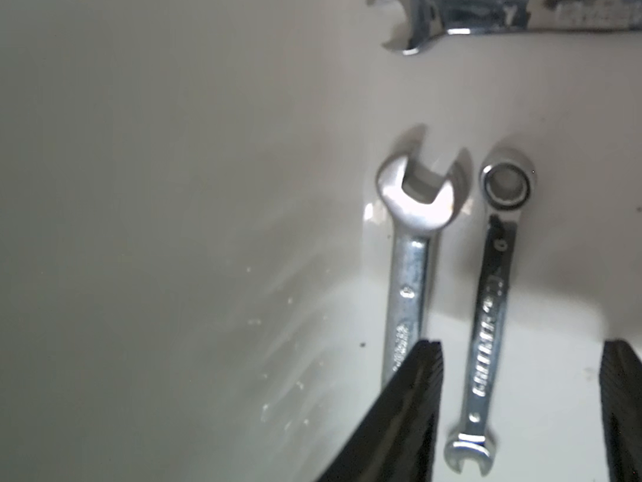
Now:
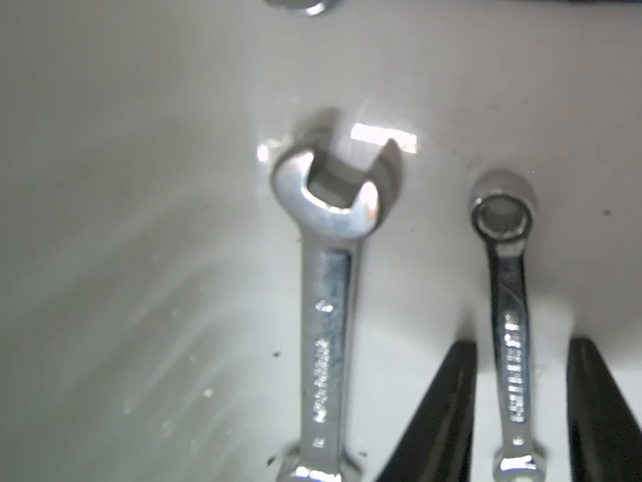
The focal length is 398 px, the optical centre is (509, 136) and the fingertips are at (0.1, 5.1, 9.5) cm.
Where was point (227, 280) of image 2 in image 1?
[332, 270]
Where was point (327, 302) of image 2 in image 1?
[410, 288]
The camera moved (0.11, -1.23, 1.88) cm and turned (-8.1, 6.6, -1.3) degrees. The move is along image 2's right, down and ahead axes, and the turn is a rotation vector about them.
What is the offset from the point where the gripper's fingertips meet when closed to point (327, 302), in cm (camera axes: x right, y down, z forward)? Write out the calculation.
In image 1: (410, 288)
Lens distortion: small
Corrected for the turn = (410, 288) rotated by (8.1, -6.6, 1.3) degrees = (362, 228)
Parallax in y = 228 - 302 = -74 px
Pixels from centre = 228 - 136 = 92 px
Depth = (focal length * move down - pixels from centre * move ahead) / parallax = (398 * (-1.23) - 92 * 1.88) / (-74) = (-489.54 - 172.96) / (-74) = -662.5 / (-74) = 9.0 cm
Right of the camera ~ -4.1 cm
Down from the camera ~ 3.5 cm
Offset = (right, down, depth) - fingertips = (-4.1, 3.5, 9.0) - (0.1, 5.1, 9.5) = (-4.2, -1.6, -0.5) cm
Would closing now pinch that exact spot? maybe
